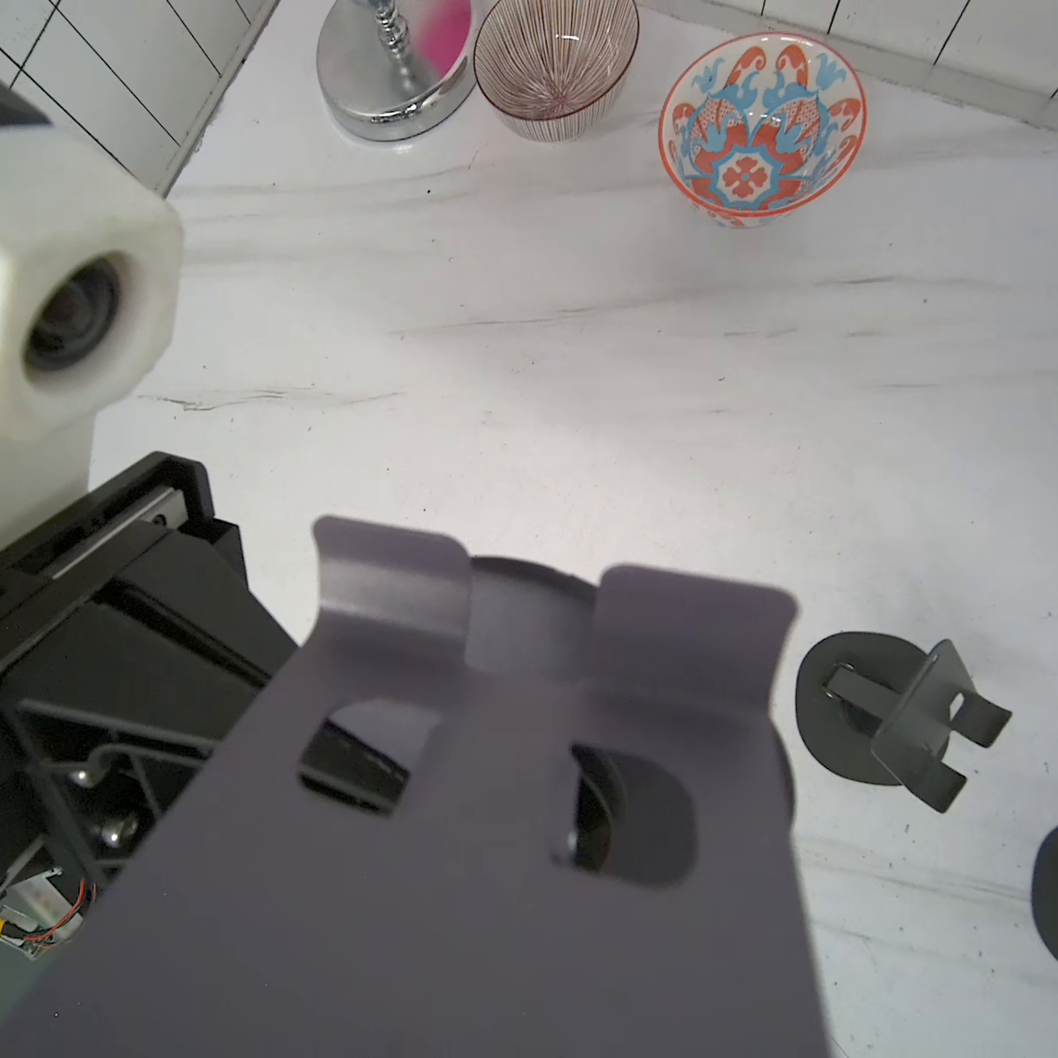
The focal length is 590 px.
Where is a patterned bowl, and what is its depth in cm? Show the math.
Pixel: (765, 112)
Opposite edges: (717, 46), (807, 201)
Size in the image = √((807 - 717)² + (201 - 46)²) = 179 px
True size ≈ 11.3 cm
Distance = focal length × true size / size in the image = 590 × 11.3 / 179 = 37.2 cm
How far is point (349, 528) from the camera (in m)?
0.083
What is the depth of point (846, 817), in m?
0.352
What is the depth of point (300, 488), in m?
0.467
